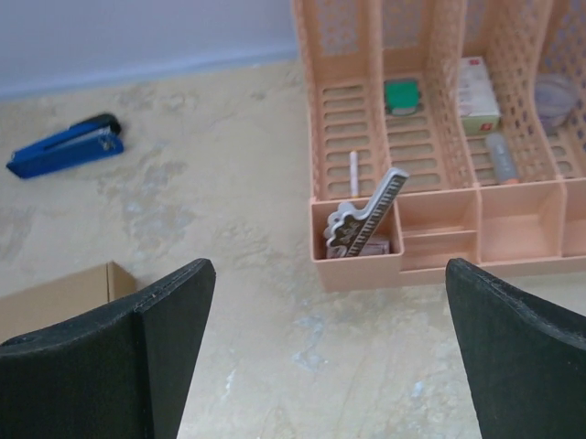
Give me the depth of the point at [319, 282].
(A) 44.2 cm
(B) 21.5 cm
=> (A)
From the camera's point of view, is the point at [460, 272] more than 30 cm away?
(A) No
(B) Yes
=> (A)
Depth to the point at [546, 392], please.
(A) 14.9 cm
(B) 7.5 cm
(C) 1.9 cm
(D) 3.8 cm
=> (B)
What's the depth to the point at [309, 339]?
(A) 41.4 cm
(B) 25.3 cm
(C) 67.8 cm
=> (A)
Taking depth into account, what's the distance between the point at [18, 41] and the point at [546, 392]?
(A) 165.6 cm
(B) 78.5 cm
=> (B)
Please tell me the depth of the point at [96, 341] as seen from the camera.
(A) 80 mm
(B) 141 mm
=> (A)
